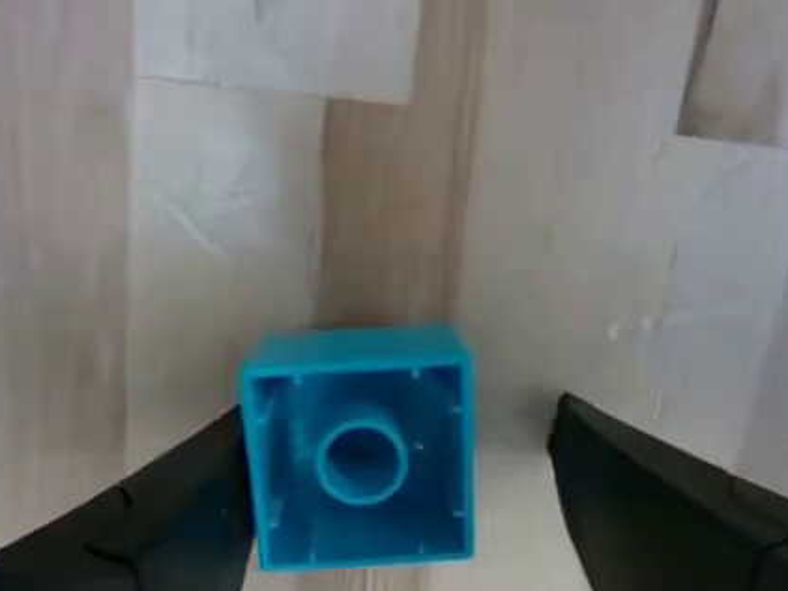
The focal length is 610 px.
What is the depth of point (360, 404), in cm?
8.6
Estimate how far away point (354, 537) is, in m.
0.088
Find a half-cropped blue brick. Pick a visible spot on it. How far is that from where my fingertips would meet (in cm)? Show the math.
Where the fingertips would meet: pixel (418, 434), depth ≈ 10.9 cm
Half-cropped blue brick: pixel (356, 393), depth ≈ 8.8 cm
Ahead = object depth - fingertip depth = 8.8 - 10.9 = -2.1 cm
Right of the fingertips ≈ -1.1 cm
Down from the fingertips ≈ -0.9 cm
Total distance = sqrt(ahead^2 + right^2 + down^2) = sqrt((-2.1)^2 + (-1.1)^2 + (-0.9)^2) = 2.5 cm
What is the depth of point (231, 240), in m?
0.099
